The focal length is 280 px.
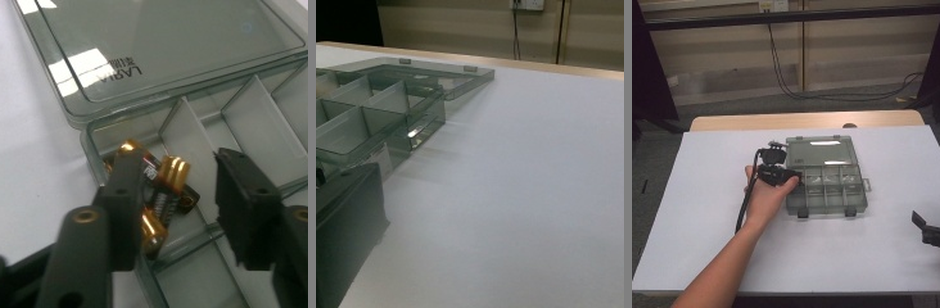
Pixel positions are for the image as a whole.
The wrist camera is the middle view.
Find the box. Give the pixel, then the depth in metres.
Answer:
(330, 108), 0.265 metres

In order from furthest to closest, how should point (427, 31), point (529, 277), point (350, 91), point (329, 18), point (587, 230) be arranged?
1. point (427, 31)
2. point (329, 18)
3. point (350, 91)
4. point (587, 230)
5. point (529, 277)

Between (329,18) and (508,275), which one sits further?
(329,18)

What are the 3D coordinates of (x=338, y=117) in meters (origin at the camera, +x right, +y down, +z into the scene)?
(-0.105, -0.030, 0.234)

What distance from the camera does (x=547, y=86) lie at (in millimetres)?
364

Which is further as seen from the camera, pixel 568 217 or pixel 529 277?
pixel 568 217

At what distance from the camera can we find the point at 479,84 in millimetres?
358

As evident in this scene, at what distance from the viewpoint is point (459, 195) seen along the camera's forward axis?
8.27 inches

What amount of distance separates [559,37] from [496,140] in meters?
1.36

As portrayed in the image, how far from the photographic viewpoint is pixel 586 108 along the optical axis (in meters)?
0.31

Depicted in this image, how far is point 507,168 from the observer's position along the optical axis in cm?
23.1

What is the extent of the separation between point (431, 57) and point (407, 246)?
472mm

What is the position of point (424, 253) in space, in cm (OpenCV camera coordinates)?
(-2.7, 6.1, 17.3)

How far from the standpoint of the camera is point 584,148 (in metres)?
0.25

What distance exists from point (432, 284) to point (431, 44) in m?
1.69

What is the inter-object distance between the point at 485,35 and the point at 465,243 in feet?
5.02

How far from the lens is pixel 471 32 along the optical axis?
154.7 centimetres

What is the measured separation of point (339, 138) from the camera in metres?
0.23
